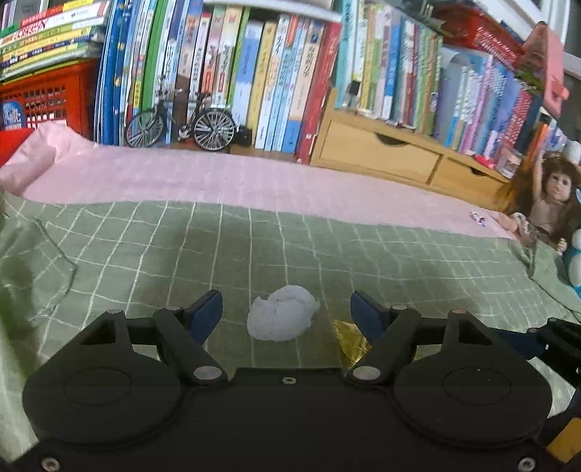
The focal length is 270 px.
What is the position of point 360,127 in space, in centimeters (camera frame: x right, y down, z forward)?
(11.6, -16.5, 40.9)

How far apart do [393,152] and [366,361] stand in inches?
17.37

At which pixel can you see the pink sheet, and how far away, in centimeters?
(218,178), 32.9 centimeters

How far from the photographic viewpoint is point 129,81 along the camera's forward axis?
11.78 inches

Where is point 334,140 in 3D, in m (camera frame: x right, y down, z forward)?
(0.075, -0.143, 0.416)

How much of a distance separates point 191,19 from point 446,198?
0.54 m

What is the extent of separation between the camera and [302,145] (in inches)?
16.49

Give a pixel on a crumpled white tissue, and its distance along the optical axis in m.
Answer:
[283,318], 0.167 m

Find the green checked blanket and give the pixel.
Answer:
(145, 254)

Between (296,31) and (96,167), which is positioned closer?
(96,167)

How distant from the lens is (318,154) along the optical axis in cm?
42.6

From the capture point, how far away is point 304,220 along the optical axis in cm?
29.5

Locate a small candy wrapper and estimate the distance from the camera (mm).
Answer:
(478, 218), 429 mm

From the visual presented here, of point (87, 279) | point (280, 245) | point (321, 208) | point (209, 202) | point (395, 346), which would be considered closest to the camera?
point (395, 346)

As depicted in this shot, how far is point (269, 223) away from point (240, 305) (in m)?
0.11

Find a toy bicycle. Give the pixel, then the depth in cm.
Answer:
[214, 129], 38.8 cm

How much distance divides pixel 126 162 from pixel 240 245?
217 millimetres

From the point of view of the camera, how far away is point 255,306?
173 millimetres

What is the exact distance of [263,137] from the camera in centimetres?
43.4

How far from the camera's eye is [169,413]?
0.04m

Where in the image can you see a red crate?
(44, 98)

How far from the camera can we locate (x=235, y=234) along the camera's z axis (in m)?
0.25

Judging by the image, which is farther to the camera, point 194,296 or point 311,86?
point 311,86
